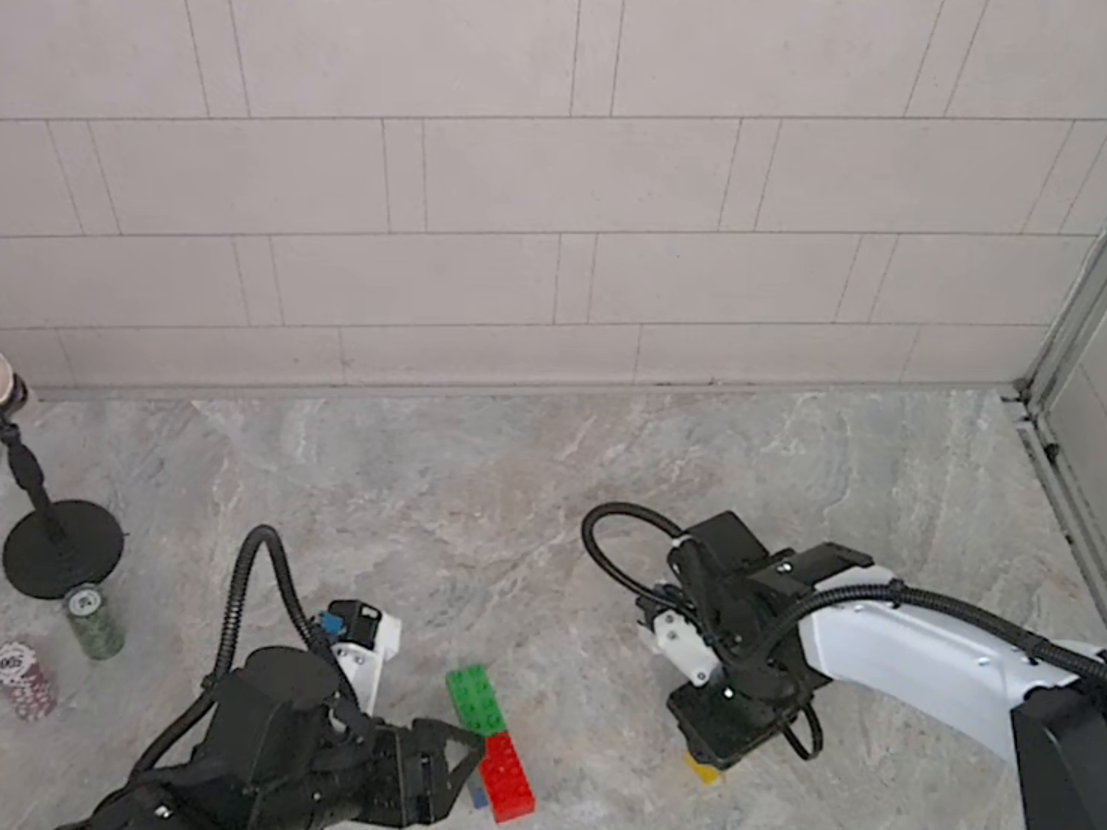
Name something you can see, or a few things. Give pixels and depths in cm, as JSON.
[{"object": "black microphone stand", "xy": [62, 551], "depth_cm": 104.8}, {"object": "green can", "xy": [90, 613], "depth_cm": 95.2}, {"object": "pink white small cup", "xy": [30, 689], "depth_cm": 92.0}]
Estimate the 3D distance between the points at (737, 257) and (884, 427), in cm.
24.8
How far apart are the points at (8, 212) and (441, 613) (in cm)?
56.9
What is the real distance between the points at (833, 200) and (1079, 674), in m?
0.67
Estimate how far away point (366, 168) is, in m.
1.04
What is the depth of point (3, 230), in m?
1.08
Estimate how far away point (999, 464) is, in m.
1.16
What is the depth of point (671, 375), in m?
1.24
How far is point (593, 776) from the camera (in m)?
0.93
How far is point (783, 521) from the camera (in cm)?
110.5
